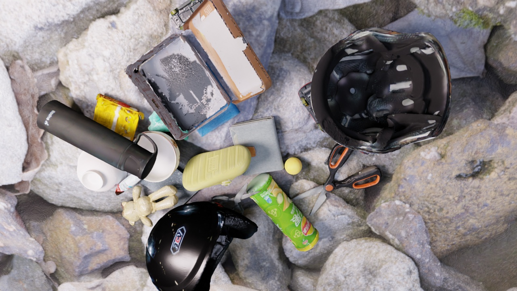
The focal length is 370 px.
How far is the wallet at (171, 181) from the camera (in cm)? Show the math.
Opposite edges: (145, 190), (180, 167)
True size parallel to the image plane ≈ 10.4 cm
Size in the image = √((180 − 145)² + (190 − 167)²) = 42 px
Depth = focal length × true size / size in the image = 370 × 10.4 / 42 = 91.6 cm
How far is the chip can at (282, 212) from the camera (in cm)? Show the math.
Opposite edges: (253, 178), (312, 247)
True size parallel to the image plane ≈ 22.2 cm
Size in the image = √((312 − 253)² + (247 − 178)²) = 91 px
Depth = focal length × true size / size in the image = 370 × 22.2 / 91 = 90.3 cm
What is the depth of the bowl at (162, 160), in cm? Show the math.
Opposite edges: (157, 131), (157, 182)
True size parallel to the image plane ≈ 11.4 cm
Size in the image = 182 − 131 = 51 px
Depth = focal length × true size / size in the image = 370 × 11.4 / 51 = 82.7 cm
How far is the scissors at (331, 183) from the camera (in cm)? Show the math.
Opposite edges: (338, 143), (293, 200)
True size parallel to the image plane ≈ 17.3 cm
Size in the image = √((338 − 293)² + (200 − 143)²) = 73 px
Depth = focal length × true size / size in the image = 370 × 17.3 / 73 = 87.7 cm
